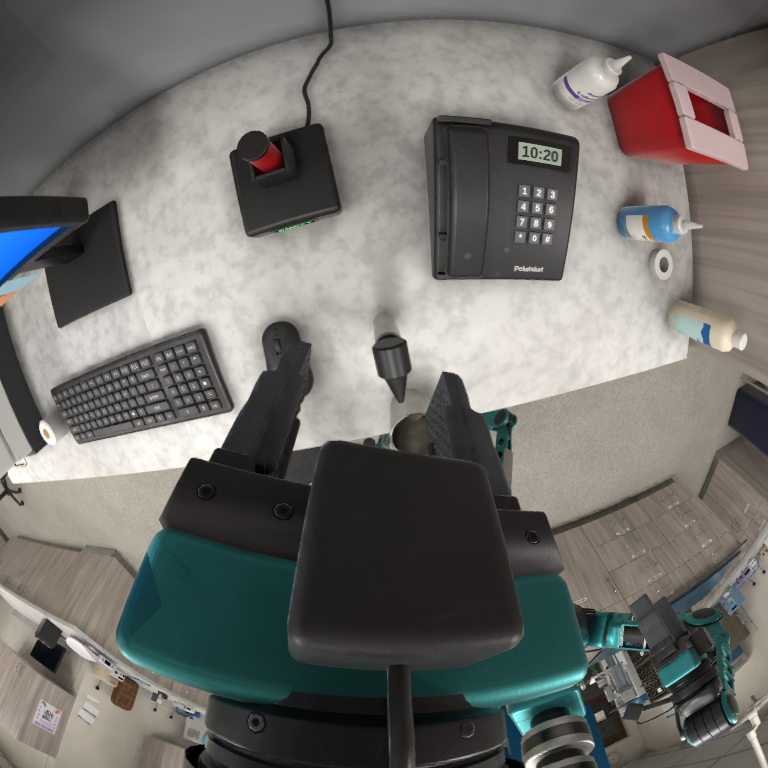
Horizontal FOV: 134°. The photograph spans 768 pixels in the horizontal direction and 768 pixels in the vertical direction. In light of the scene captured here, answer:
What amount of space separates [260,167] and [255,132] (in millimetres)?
45

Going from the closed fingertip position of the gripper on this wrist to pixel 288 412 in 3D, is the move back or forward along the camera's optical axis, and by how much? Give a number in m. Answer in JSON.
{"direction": "back", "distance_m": 0.053}

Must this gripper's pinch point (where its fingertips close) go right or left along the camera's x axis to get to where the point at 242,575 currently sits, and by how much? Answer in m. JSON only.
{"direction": "left", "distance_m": 0.020}

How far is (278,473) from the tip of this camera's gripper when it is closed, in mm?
67

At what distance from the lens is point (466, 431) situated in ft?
0.39

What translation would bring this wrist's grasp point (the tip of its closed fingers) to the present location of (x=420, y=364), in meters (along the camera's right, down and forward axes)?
(0.057, -0.026, 0.300)

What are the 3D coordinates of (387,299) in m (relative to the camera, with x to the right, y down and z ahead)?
(0.005, -0.111, 0.421)

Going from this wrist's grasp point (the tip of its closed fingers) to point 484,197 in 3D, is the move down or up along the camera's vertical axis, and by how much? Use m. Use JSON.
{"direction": "up", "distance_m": 0.194}

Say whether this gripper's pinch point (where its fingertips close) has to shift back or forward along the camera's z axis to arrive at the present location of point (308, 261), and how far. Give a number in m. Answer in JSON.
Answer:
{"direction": "forward", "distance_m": 0.237}

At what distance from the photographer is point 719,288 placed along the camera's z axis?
1.179 ft

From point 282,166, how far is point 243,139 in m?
0.07

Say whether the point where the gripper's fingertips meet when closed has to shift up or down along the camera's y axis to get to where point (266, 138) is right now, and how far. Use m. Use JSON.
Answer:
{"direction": "up", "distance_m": 0.213}

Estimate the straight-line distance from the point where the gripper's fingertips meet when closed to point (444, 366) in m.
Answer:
0.32

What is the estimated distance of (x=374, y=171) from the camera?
353 mm

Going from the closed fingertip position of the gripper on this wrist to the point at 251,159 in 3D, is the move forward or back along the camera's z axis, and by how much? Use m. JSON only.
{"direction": "forward", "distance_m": 0.066}

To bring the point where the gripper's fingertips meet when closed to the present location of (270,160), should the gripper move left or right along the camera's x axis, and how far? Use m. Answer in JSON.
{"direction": "left", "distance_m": 0.102}

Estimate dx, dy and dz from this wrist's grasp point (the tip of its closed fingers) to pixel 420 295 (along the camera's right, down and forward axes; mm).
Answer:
(54, -115, 262)

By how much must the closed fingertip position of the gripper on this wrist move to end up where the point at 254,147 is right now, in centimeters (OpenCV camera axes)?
(-10.8, -20.6, 6.1)

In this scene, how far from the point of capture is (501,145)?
0.938 ft

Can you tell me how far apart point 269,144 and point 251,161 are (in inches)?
0.88
